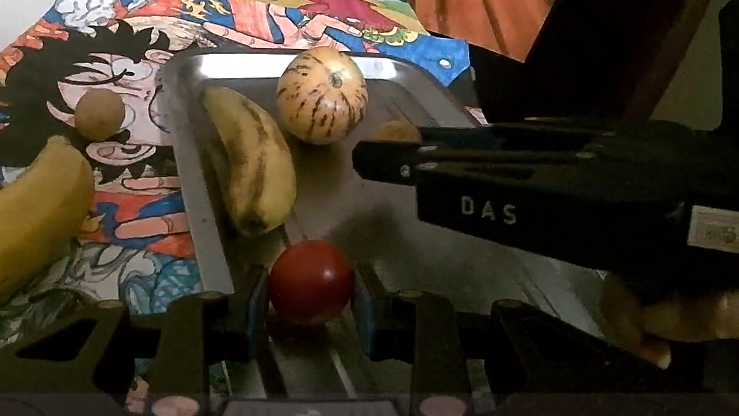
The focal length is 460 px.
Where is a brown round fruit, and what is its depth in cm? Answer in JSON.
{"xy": [100, 114], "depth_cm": 21.0}
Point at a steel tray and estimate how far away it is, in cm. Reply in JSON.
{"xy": [195, 182], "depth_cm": 19.8}
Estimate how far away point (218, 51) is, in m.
0.303
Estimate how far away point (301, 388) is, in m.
0.144
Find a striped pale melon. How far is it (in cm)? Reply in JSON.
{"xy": [323, 94], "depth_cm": 23.5}
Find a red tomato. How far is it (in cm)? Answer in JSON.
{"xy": [311, 280], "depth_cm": 14.7}
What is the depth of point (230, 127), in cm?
22.3
